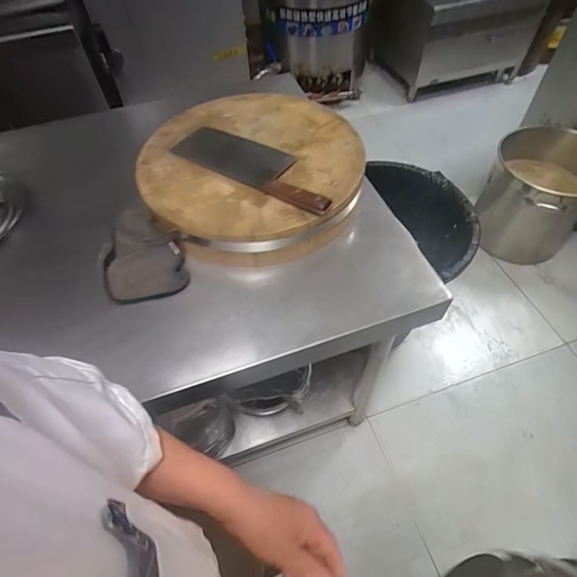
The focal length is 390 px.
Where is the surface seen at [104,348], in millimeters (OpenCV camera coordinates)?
(-287, 94, 612)

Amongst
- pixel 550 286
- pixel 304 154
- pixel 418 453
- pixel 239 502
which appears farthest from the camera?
pixel 550 286

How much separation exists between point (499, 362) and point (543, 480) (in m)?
0.419

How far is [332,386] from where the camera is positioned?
125.0cm

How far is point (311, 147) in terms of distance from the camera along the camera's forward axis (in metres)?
0.768

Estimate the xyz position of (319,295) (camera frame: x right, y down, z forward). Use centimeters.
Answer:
(5.2, 1.2, 65.8)

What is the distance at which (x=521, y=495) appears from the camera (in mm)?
1212

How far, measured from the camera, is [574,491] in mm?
1208

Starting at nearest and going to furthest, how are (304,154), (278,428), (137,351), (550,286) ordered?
(137,351) → (304,154) → (278,428) → (550,286)

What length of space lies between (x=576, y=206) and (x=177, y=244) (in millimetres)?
1534

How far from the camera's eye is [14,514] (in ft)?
0.597

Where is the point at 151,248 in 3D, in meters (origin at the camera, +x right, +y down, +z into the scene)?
(-0.240, -0.071, 0.686)

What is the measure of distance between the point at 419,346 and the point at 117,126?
1274mm

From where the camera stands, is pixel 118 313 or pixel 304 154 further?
pixel 304 154

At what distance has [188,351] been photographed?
2.007ft

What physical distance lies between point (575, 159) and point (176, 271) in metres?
1.733

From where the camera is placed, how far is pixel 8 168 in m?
1.035

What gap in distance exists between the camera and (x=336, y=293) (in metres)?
0.661

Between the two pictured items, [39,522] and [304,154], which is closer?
[39,522]

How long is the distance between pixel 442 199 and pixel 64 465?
4.174 feet

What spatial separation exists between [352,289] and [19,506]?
54.6 centimetres

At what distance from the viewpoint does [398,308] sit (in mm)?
631

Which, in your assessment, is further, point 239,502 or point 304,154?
point 304,154
